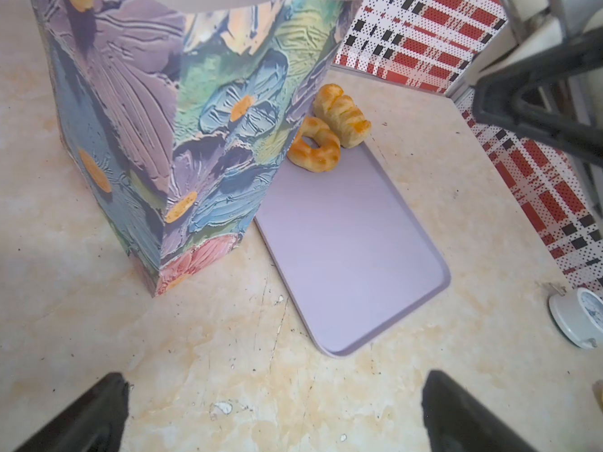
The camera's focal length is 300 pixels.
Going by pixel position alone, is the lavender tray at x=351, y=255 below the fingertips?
No.

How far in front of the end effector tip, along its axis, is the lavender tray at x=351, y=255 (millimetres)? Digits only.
291

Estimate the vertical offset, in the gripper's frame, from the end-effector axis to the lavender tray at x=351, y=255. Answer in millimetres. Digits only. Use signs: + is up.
-145

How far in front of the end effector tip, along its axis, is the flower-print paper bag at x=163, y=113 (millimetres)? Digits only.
78

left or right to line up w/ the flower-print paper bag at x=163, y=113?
left

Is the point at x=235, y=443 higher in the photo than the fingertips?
No.

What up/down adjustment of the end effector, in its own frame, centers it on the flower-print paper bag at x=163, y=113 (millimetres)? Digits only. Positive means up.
66

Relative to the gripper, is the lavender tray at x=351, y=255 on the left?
No.

